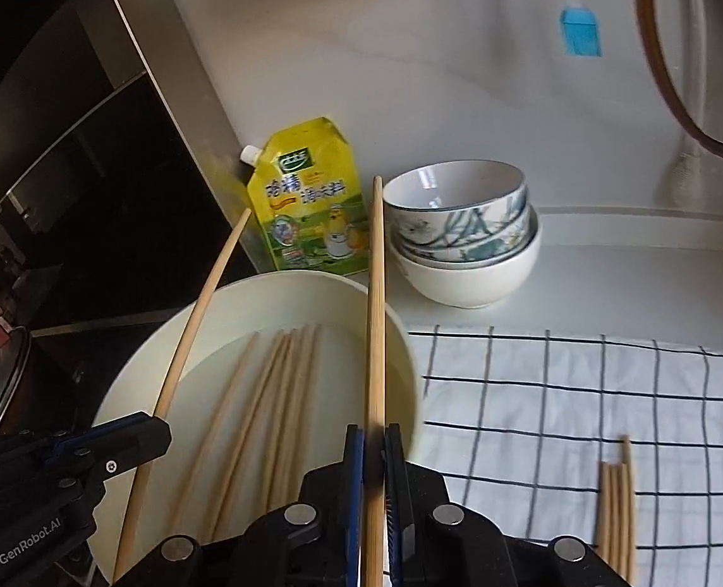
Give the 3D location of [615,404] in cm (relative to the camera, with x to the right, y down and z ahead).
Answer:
(19.3, 7.7, 24.0)

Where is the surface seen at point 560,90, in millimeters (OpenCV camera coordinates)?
(180, -196, 292)

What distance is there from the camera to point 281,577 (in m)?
0.054

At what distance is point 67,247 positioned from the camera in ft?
1.500

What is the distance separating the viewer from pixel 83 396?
0.358 m

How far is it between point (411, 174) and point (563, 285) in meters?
0.183

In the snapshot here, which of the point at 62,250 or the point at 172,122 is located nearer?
the point at 172,122

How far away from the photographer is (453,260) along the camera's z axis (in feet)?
0.952

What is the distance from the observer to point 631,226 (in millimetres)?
349

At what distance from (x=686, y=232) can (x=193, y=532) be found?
1.868ft

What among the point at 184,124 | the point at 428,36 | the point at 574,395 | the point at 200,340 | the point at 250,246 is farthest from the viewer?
the point at 250,246

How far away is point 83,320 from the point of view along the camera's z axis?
23.19 inches

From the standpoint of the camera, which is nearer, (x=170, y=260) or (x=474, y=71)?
(x=474, y=71)

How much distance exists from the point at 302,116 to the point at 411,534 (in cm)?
39.0

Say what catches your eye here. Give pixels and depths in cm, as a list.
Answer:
- cloth [685, 398]: 21.6 cm
- yellow seasoning pouch [311, 203]: 41.8 cm
- basin [129, 385]: 31.6 cm

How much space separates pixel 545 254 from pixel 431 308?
14.4 cm

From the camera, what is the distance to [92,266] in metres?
0.476

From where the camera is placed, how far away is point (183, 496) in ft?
0.843
